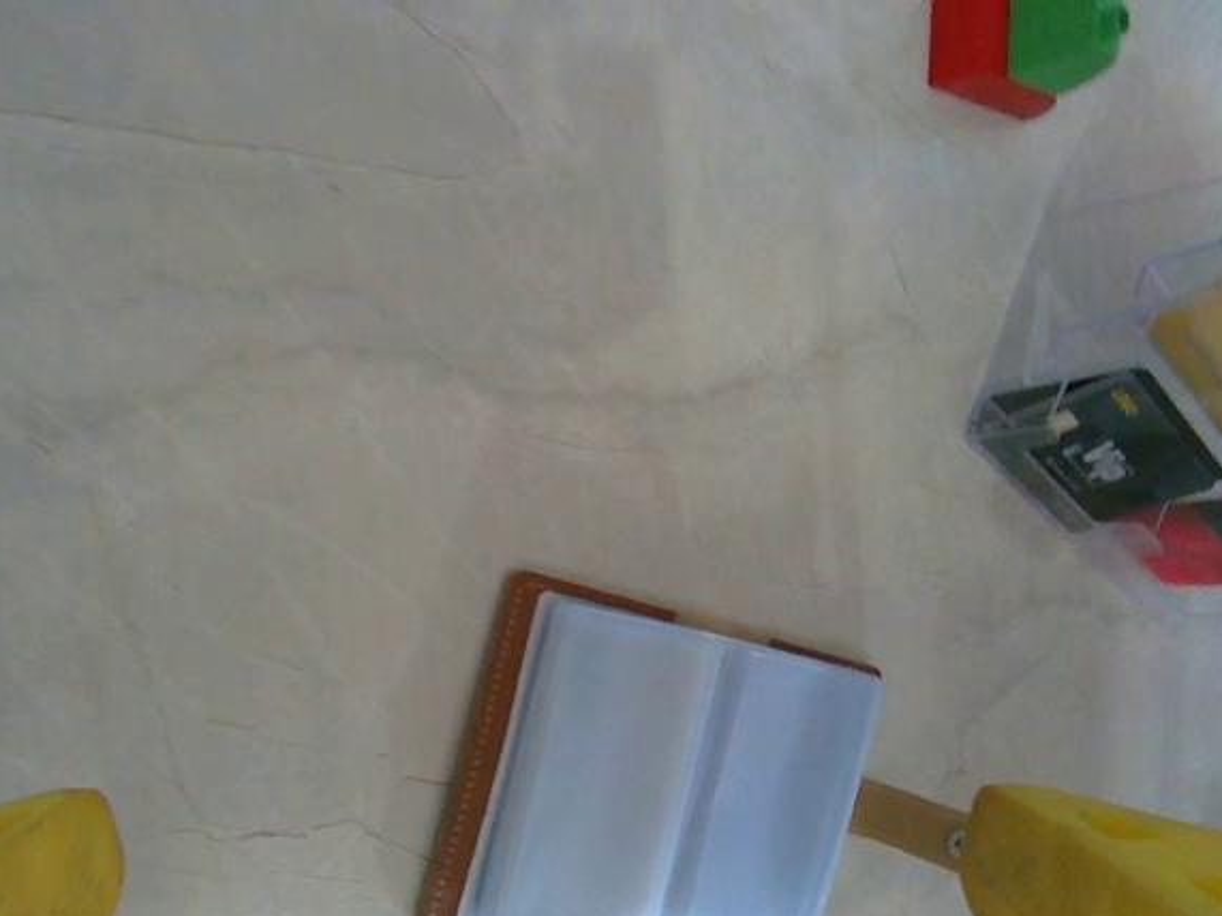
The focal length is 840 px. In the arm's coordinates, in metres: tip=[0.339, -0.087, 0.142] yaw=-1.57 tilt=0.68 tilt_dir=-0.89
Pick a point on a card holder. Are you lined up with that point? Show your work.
Card holder: at (662, 790)
Going straight down, the gripper lands at: (255, 647)
Offset right in the picture ~ 0.116 m
Offset up in the picture ~ -0.055 m
Picture right, in the arm's axes = (cos(yaw), sin(yaw)) = (cos(-1.57), sin(-1.57)) = (0.001, -1.000)
Picture up, in the arm's axes = (-sin(yaw), cos(yaw)) = (1.000, 0.001)
Move = offset right * picture right + offset up * picture up = 0.116 * (0.001, -1.000) + (-0.055) * (1.000, 0.001) = (-0.055, -0.116) m
Goal = tip + move = (0.339, -0.087) + (-0.055, -0.116) = (0.284, -0.203) m
Distance to move = sqrt((-0.055)**2 + (-0.116)**2) = 0.128 m
Lined up (within 0.02 m)? 0.128 >= 0.02, so no
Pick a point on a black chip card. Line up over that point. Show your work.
Black chip card: at (1103, 450)
Going straight down, the gripper lands at: (255, 647)
Offset right in the picture ~ 0.311 m
Offset up in the picture ~ 0.048 m
Picture right, in the arm's axes = (cos(yaw), sin(yaw)) = (cos(-1.57), sin(-1.57)) = (0.001, -1.000)
Picture up, in the arm's axes = (-sin(yaw), cos(yaw)) = (1.000, 0.001)
Move = offset right * picture right + offset up * picture up = 0.311 * (0.001, -1.000) + 0.048 * (1.000, 0.001) = (0.048, -0.311) m
Goal = tip + move = (0.339, -0.087) + (0.048, -0.311) = (0.387, -0.398) m
Distance to move = sqrt(0.048**2 + (-0.311)**2) = 0.315 m
Lined up already (within 0.02 m)? 0.315 >= 0.02, so no
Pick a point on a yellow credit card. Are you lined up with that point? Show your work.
Yellow credit card: at (1197, 345)
Going straight down, the gripper lands at: (255, 647)
Offset right in the picture ~ 0.320 m
Offset up in the picture ~ 0.086 m
Picture right, in the arm's axes = (cos(yaw), sin(yaw)) = (cos(-1.57), sin(-1.57)) = (0.001, -1.000)
Picture up, in the arm's axes = (-sin(yaw), cos(yaw)) = (1.000, 0.001)
Move = offset right * picture right + offset up * picture up = 0.320 * (0.001, -1.000) + 0.086 * (1.000, 0.001) = (0.086, -0.320) m
Goal = tip + move = (0.339, -0.087) + (0.086, -0.320) = (0.425, -0.407) m
Distance to move = sqrt(0.086**2 + (-0.320)**2) = 0.331 m
Lined up (within 0.02 m)? 0.331 >= 0.02, so no
